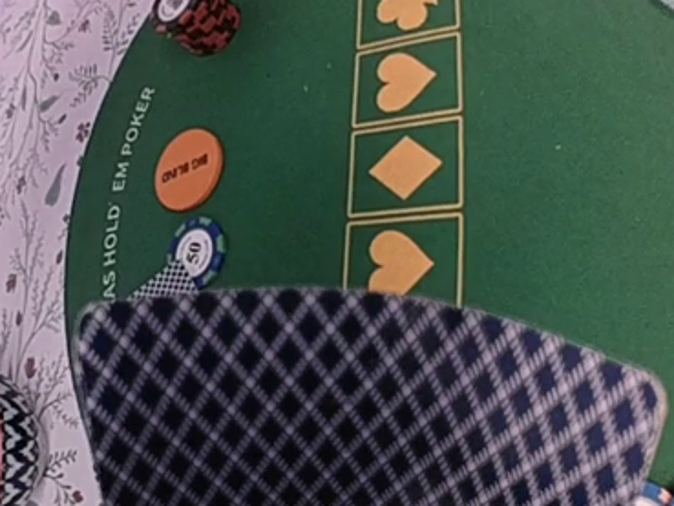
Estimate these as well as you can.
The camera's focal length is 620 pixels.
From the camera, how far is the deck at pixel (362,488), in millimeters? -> 59mm
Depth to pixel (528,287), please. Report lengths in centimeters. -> 23.8cm
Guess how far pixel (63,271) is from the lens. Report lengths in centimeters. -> 39.2cm
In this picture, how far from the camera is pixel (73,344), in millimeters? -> 371mm
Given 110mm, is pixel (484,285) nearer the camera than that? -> nope
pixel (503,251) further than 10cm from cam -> yep
